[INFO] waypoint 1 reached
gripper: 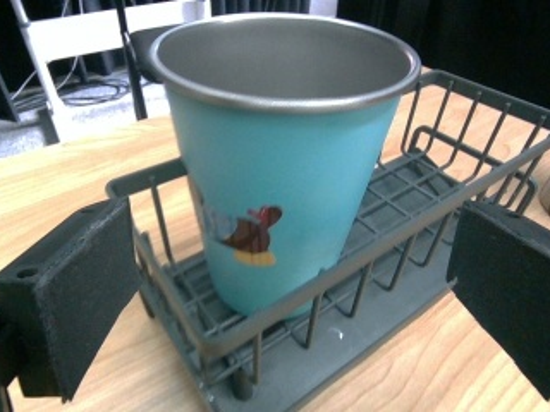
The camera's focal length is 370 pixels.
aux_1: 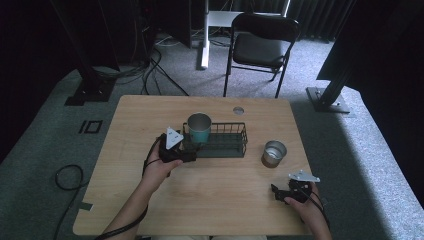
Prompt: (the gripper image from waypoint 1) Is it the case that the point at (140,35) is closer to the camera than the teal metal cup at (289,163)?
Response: No.

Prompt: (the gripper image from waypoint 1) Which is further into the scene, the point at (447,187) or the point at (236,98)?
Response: The point at (447,187) is the farther one.

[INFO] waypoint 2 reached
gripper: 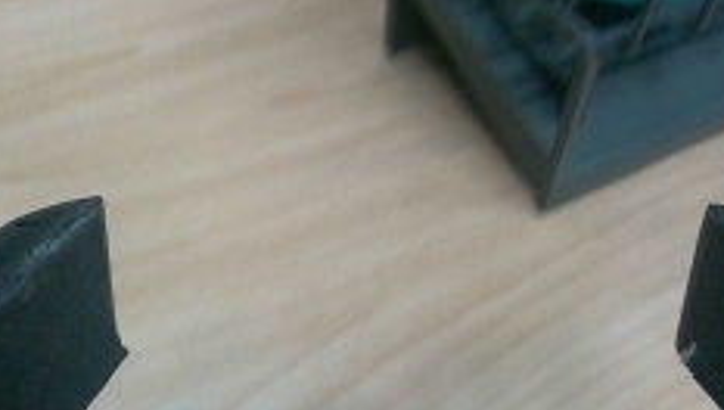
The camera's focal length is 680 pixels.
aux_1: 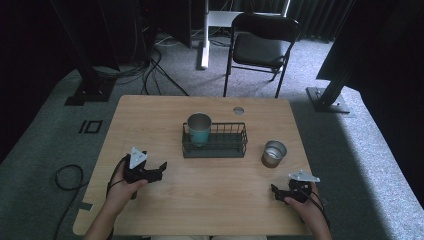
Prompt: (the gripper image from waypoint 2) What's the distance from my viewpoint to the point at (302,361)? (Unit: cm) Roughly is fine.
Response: The depth is 17 cm.

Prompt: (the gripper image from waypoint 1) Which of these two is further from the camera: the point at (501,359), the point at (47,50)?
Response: The more distant is the point at (47,50).

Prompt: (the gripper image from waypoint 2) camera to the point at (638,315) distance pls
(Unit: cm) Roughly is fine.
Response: Maybe 19 cm.

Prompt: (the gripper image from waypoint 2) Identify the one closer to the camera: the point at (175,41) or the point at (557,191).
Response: The point at (557,191) sits closer.

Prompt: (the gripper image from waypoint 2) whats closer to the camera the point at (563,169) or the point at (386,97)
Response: I'd say the point at (563,169).

